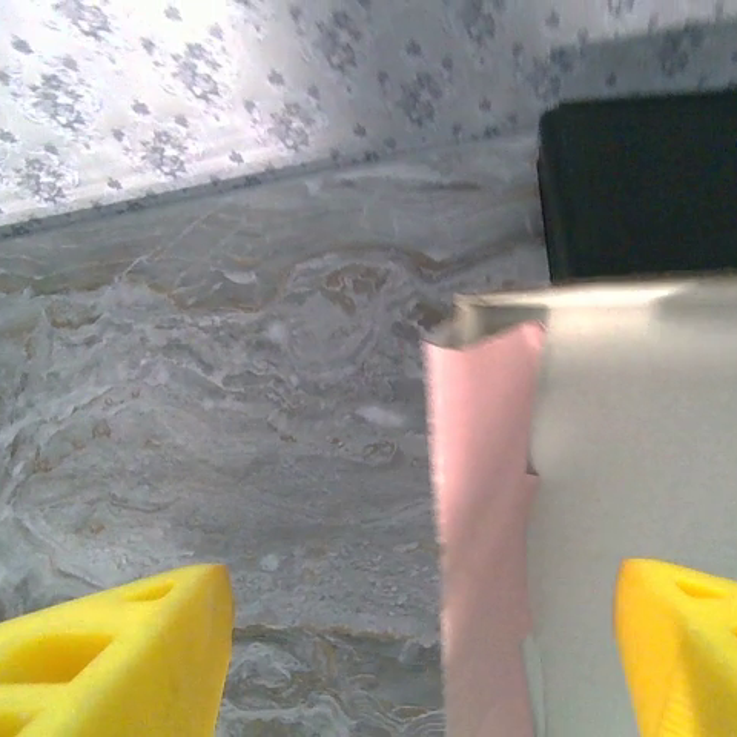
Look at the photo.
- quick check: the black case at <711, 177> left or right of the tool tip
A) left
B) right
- B)
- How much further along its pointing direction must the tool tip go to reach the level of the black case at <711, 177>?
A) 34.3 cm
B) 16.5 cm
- A)
